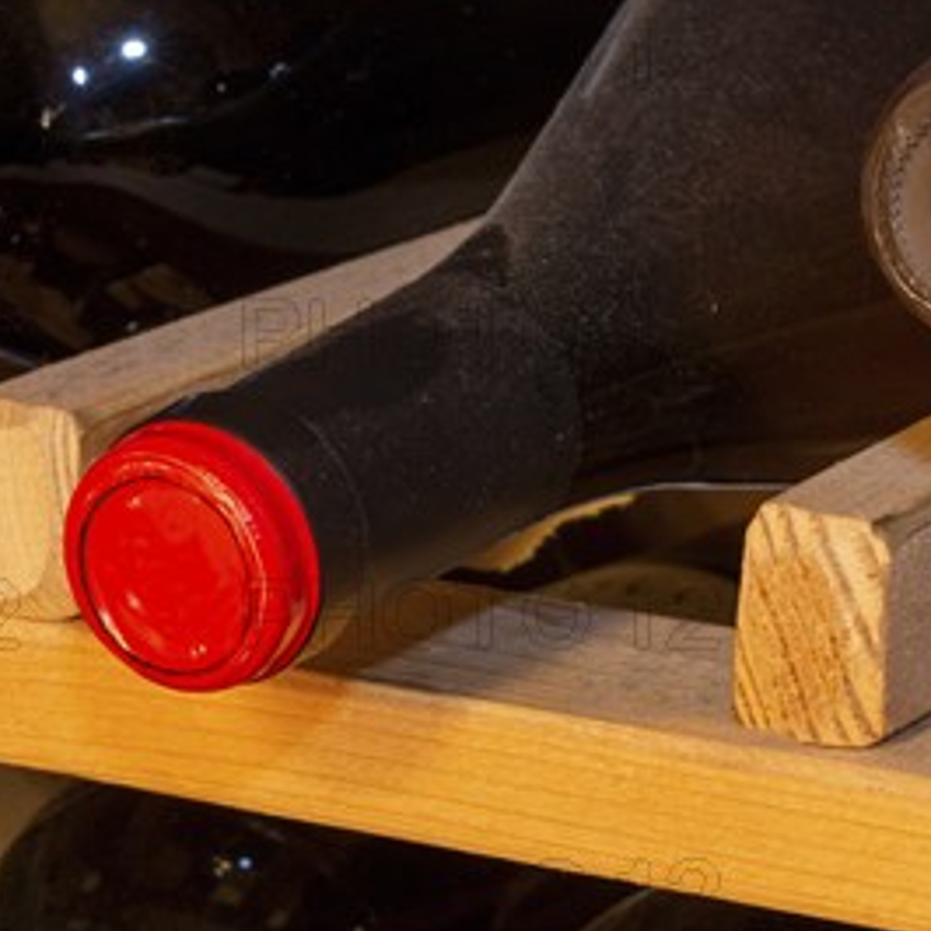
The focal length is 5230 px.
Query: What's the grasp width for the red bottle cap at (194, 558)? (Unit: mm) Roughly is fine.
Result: 30 millimeters
